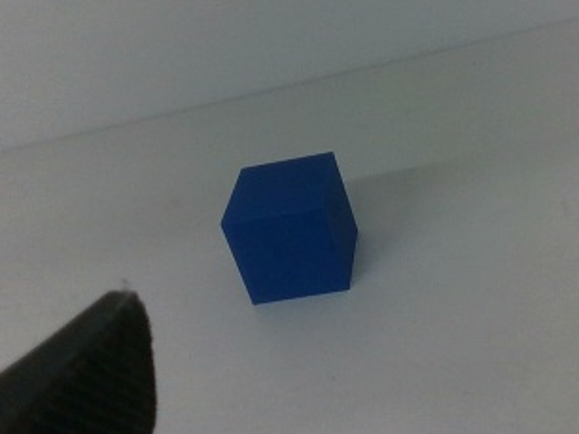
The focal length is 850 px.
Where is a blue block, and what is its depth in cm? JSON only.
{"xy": [288, 226], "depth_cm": 39.9}
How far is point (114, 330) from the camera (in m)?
0.102
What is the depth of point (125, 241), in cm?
51.4
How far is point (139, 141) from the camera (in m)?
0.631
